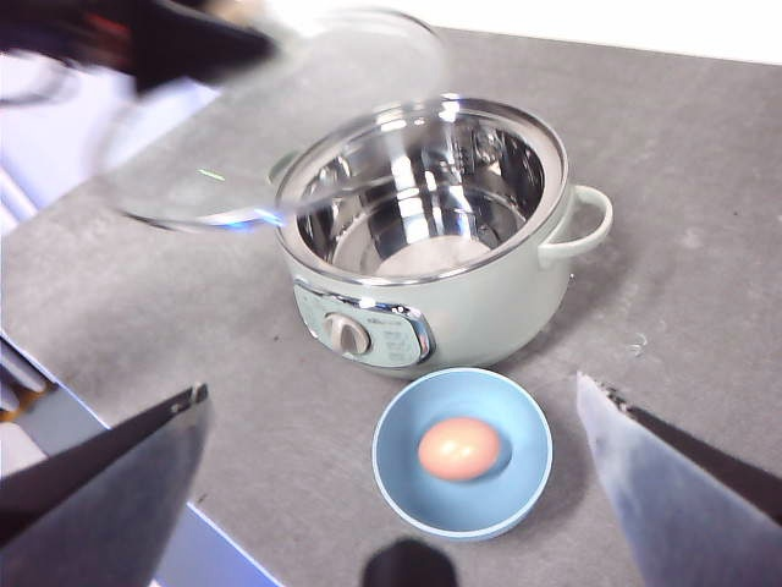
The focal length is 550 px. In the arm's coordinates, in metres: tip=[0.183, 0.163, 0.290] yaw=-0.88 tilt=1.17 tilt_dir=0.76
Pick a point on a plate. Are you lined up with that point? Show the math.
Plate: at (391, 470)
Going straight down, the gripper lands: below the picture
Gap right in the picture ≈ -0.042 m
Gap up in the picture ≈ 0.110 m
Picture right, in the arm's axes = (cos(yaw), sin(yaw)) = (cos(-0.88), sin(-0.88)) = (0.637, -0.771)
Picture up, in the arm's axes = (-sin(yaw), cos(yaw)) = (0.771, 0.637)
Move = gap right · picture right + gap up · picture up = -0.042 · (0.637, -0.771) + 0.110 · (0.771, 0.637) = (0.058, 0.102) m
New position = tip + move = (0.183, 0.163) + (0.058, 0.102) = (0.241, 0.265) m
Distance to move = √(0.058² + 0.102²) = 0.117 m
Lined up (within 0.02 m)? 0.117 ≥ 0.02, so no
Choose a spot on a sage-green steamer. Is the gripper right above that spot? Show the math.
Sage-green steamer: at (489, 318)
Going straight down, the gripper lands: below the picture
Gap right in the picture ≈ 0.037 m
Gap up in the picture ≈ 0.192 m
Picture right, in the arm's axes = (cos(yaw), sin(yaw)) = (cos(-0.88), sin(-0.88)) = (0.637, -0.771)
Picture up, in the arm's axes = (-sin(yaw), cos(yaw)) = (0.771, 0.637)
Move = gap right · picture right + gap up · picture up = 0.037 · (0.637, -0.771) + 0.192 · (0.771, 0.637) = (0.172, 0.094) m
New position = tip + move = (0.183, 0.163) + (0.172, 0.094) = (0.355, 0.257) m
Distance to move = √(0.172² + 0.094²) = 0.196 m
Lined up (within 0.02 m)? 0.196 ≥ 0.02, so no
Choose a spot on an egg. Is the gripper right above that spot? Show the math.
Egg: at (461, 449)
Going straight down, the gripper lands: below the picture
Gap right in the picture ≈ 0.008 m
Gap up in the picture ≈ 0.118 m
Picture right, in the arm's axes = (cos(yaw), sin(yaw)) = (cos(-0.88), sin(-0.88)) = (0.637, -0.771)
Picture up, in the arm's axes = (-sin(yaw), cos(yaw)) = (0.771, 0.637)
Move = gap right · picture right + gap up · picture up = 0.008 · (0.637, -0.771) + 0.118 · (0.771, 0.637) = (0.096, 0.069) m
New position = tip + move = (0.183, 0.163) + (0.096, 0.069) = (0.279, 0.232) m
Distance to move = √(0.096² + 0.069²) = 0.118 m
Lined up (within 0.02 m)? 0.118 ≥ 0.02, so no
